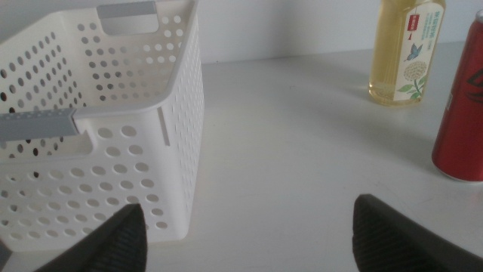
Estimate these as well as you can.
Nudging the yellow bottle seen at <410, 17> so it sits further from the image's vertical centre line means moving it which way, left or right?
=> right
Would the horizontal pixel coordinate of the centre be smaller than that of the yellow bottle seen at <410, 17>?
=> yes
